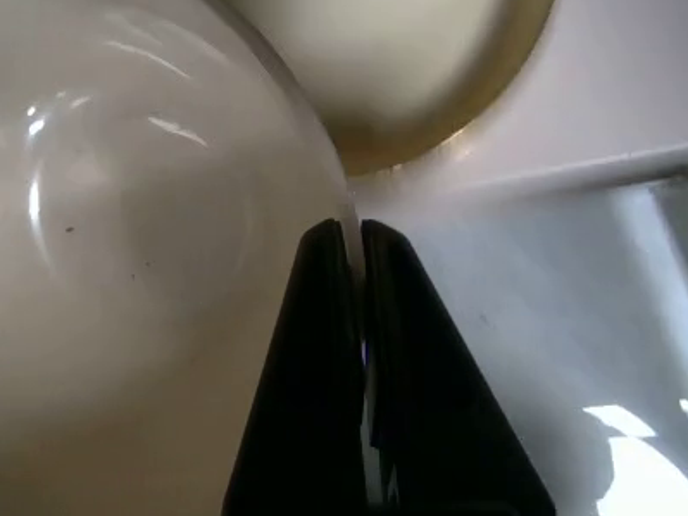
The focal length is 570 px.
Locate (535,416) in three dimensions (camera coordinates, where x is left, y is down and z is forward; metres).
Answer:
(-0.189, 0.158, 0.574)

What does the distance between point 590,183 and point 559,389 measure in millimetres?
219

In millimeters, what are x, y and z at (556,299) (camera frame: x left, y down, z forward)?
(-203, 40, 558)

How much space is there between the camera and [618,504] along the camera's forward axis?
0.57 m

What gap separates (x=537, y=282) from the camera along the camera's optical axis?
22.06 inches

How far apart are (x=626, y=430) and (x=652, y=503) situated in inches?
3.03

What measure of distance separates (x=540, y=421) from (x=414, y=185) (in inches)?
10.99

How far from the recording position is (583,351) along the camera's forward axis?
1.825 ft

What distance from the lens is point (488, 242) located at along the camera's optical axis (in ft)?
1.87

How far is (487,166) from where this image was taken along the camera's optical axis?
466mm

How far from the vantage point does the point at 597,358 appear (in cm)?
55.4

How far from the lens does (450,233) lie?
1.900 feet

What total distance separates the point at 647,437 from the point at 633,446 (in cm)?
1.5

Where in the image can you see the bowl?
(38,237)

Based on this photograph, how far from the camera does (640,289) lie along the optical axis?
54.0cm
